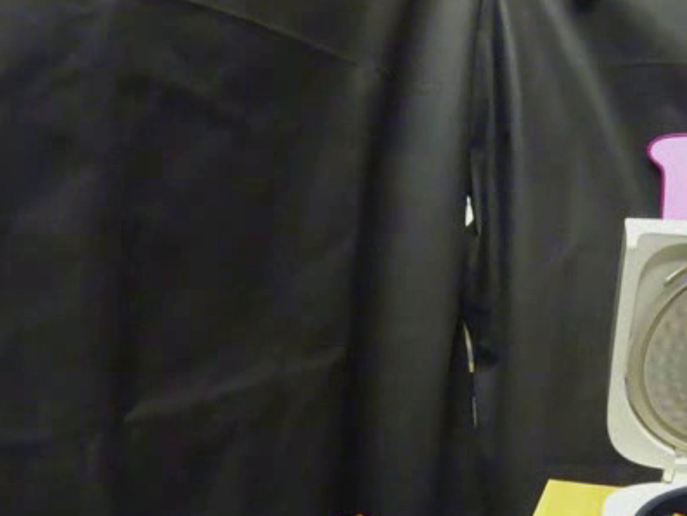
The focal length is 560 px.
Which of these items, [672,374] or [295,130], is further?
[295,130]

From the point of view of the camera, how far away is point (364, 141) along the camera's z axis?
2.104 feet

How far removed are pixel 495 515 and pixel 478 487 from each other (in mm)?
69

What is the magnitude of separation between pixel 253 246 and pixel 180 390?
0.161 meters

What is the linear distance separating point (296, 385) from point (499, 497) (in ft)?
1.663

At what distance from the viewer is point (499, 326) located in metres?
0.820

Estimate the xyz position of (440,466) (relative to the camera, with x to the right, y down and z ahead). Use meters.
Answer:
(0.134, 0.364, 0.790)

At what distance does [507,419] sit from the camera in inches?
32.25

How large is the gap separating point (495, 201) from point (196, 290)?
50.7cm

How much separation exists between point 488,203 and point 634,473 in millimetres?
534

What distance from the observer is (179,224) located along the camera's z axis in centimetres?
44.6

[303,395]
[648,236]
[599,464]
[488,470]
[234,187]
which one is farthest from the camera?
[488,470]

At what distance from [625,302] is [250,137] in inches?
14.12

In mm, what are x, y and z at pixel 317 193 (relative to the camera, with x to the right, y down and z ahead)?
(-29, -77, 583)

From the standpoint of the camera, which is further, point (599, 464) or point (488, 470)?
point (488, 470)

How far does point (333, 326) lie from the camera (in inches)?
24.45

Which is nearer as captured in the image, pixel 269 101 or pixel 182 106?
pixel 182 106

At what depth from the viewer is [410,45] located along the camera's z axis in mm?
731

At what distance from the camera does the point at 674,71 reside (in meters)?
0.703

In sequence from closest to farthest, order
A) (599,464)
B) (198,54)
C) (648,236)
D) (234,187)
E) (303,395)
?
(648,236) → (198,54) → (234,187) → (303,395) → (599,464)

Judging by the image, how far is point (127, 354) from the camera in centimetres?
41.5

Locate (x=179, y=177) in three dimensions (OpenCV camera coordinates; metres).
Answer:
(-0.138, -0.073, 0.439)

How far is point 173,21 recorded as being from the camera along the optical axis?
39.8 centimetres
